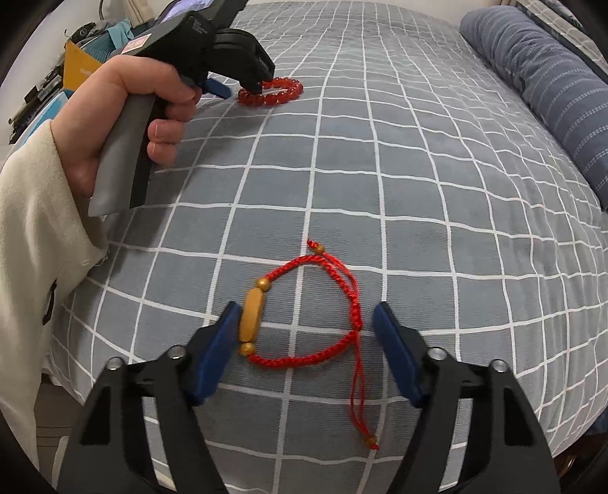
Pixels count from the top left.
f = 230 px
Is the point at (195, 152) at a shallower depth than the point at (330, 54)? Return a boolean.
True
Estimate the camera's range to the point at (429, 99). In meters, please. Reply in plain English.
I'd estimate 0.226m.
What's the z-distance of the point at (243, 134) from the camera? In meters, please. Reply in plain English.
I'd estimate 0.186m.
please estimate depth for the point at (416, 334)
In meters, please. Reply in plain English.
It's about 0.084m away.
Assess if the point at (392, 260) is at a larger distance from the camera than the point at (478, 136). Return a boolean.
False
